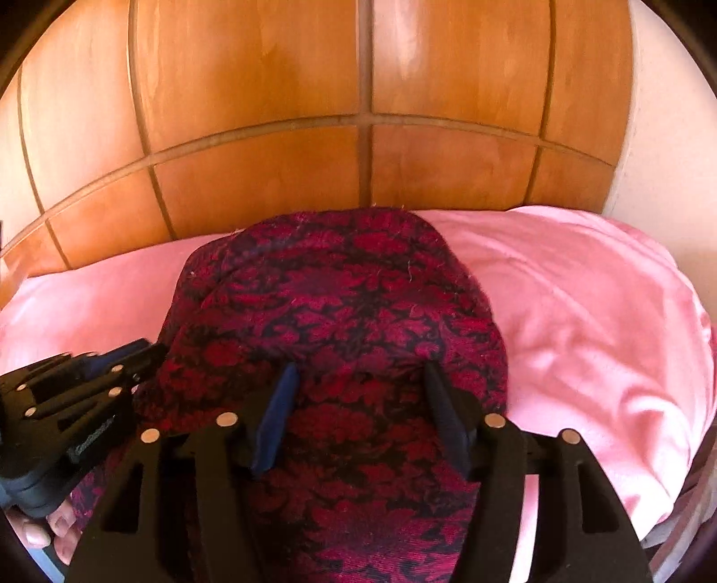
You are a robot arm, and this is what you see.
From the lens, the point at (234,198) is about 376 millimetres away.
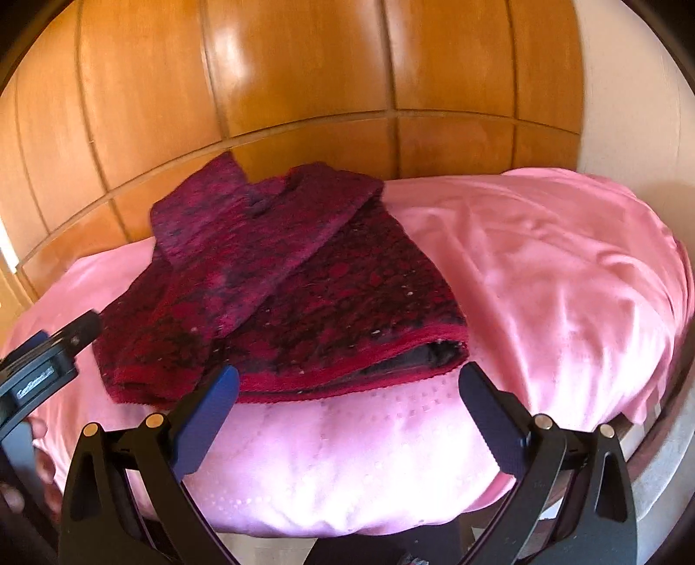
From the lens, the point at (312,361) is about 199 millimetres away.
